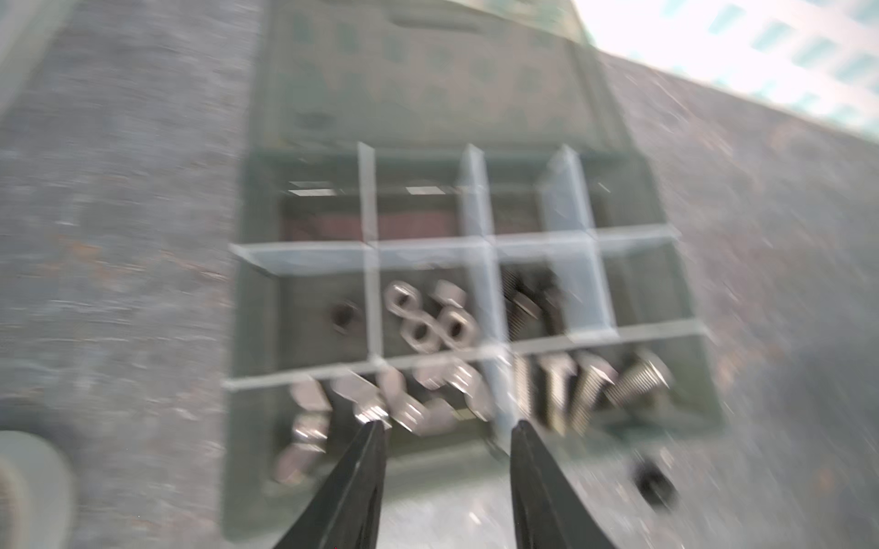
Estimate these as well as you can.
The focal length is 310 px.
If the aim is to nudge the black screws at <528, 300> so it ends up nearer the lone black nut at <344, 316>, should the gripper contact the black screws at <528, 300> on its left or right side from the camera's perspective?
right

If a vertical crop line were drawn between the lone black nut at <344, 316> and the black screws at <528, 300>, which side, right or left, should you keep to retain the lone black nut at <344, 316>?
left

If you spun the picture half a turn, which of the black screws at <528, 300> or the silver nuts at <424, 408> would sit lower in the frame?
the black screws

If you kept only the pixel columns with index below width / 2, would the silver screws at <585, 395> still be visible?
no

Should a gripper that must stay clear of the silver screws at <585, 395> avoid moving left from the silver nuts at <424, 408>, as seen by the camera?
no

